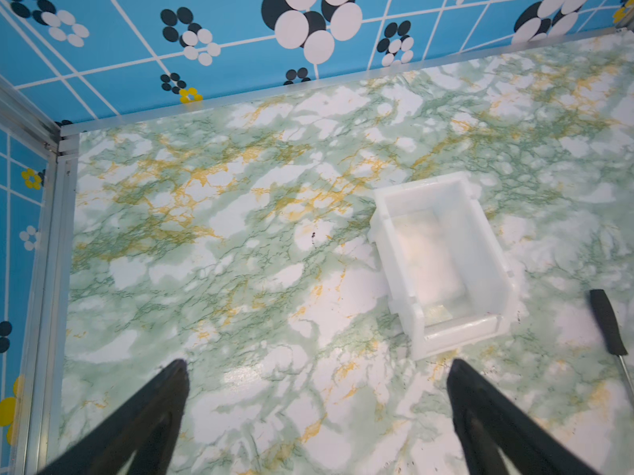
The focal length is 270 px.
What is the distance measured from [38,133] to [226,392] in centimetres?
45.9

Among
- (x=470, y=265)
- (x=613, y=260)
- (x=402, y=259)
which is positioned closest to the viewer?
(x=402, y=259)

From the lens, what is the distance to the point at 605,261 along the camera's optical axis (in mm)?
383

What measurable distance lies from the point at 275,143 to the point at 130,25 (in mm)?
235

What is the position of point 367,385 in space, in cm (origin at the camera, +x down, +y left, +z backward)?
(16.0, -6.0, -32.2)

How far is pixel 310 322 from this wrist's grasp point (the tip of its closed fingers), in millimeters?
249

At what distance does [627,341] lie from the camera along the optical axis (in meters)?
0.351

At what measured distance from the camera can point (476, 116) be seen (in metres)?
0.458

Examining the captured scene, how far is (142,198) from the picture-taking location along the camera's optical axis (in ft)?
1.246

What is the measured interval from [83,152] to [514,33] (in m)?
0.828

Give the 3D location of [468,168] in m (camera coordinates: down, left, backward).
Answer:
(-0.104, -0.242, -0.422)

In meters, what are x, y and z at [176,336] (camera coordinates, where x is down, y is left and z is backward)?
(0.111, 0.170, -0.328)

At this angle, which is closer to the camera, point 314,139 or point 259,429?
point 259,429

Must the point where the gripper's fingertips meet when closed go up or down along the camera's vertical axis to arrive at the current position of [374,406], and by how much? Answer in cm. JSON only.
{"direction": "down", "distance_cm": 13.4}

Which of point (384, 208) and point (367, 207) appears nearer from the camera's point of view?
point (384, 208)

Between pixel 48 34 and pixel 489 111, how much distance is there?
661 mm

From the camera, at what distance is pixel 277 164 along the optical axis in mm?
408

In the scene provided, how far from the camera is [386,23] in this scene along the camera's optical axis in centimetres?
43.8

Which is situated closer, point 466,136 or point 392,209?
point 392,209

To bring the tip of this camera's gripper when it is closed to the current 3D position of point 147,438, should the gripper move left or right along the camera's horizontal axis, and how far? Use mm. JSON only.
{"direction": "left", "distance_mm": 49}

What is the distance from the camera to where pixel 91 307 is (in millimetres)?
333

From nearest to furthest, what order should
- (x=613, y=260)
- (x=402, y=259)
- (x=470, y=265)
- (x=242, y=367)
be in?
1. (x=402, y=259)
2. (x=242, y=367)
3. (x=470, y=265)
4. (x=613, y=260)

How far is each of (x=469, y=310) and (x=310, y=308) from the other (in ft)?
0.673

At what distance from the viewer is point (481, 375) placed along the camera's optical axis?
0.083 m

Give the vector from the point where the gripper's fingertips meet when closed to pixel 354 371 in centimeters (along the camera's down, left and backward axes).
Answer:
(10.2, -4.6, -22.8)

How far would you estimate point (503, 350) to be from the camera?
0.341m

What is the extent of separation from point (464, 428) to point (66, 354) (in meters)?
0.415
